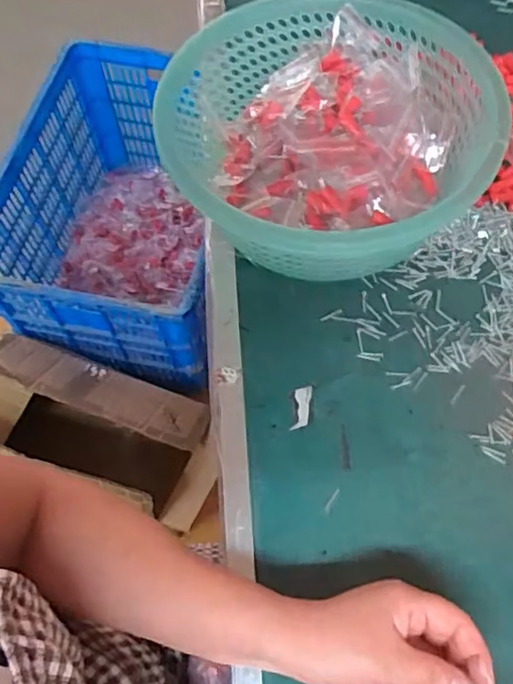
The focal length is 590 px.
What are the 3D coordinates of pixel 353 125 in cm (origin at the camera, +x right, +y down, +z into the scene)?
(8.7, -19.2, 53.2)

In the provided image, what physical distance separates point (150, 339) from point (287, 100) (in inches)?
25.98

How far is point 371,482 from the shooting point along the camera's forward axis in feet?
1.457

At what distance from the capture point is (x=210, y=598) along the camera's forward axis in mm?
358

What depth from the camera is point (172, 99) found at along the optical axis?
0.500m

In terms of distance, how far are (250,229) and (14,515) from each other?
24.7 centimetres

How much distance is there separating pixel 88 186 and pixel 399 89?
1.177 meters

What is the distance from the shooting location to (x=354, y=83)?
1.833 ft

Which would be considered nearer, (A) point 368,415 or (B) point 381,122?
(A) point 368,415

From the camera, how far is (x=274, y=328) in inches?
20.13

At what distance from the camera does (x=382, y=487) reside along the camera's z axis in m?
0.442

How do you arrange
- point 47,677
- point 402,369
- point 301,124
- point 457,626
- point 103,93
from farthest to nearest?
1. point 103,93
2. point 301,124
3. point 402,369
4. point 457,626
5. point 47,677

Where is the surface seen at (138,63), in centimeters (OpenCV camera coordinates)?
(-25.5, -60.2, 132.7)

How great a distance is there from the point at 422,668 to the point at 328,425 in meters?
0.192

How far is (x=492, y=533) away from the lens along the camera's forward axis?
1.394ft

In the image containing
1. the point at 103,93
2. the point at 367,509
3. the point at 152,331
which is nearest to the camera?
the point at 367,509

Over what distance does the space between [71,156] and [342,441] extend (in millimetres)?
1212

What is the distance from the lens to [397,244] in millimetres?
419

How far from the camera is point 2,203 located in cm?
117.7

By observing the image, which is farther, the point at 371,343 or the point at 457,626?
the point at 371,343

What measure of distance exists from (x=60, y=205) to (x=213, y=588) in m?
1.220

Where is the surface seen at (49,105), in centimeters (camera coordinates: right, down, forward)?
(-43.2, -49.3, 128.3)

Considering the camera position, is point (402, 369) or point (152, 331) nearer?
point (402, 369)
